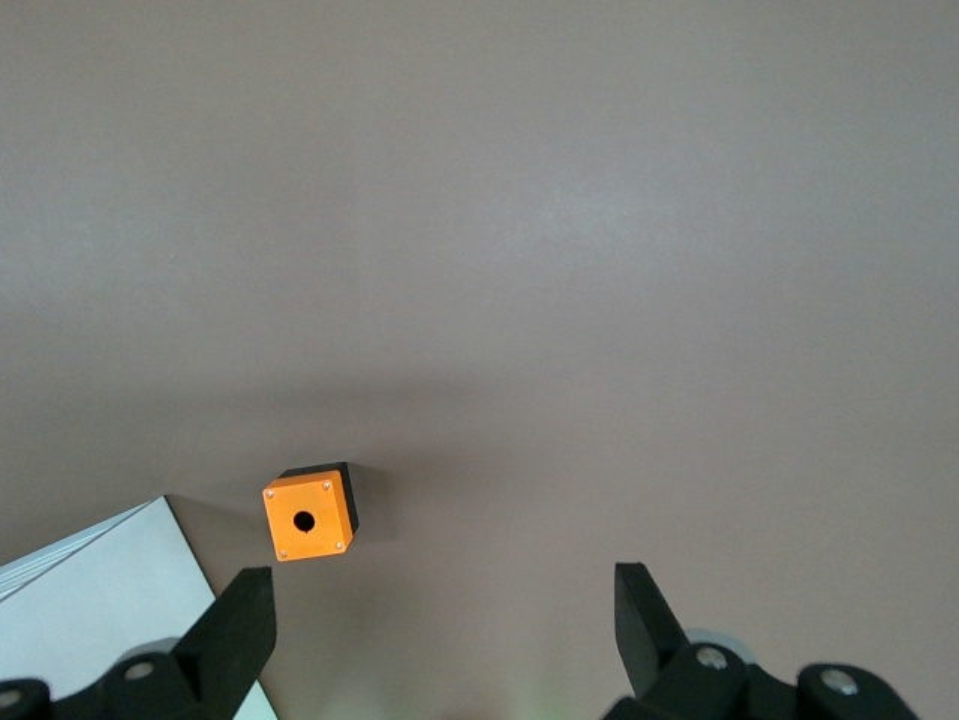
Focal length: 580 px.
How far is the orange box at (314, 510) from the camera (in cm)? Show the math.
Real size ≈ 8.8 cm
Endpoints: (269, 520), (354, 503)
Apparent size = √((354 - 269)² + (520 - 503)²) = 87 px
Distance from the camera = focal length × real size / apparent size = 580 × 8.8 / 87 = 58.7 cm
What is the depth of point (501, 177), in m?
0.59
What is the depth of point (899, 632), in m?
0.66
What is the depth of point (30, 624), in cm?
43.6
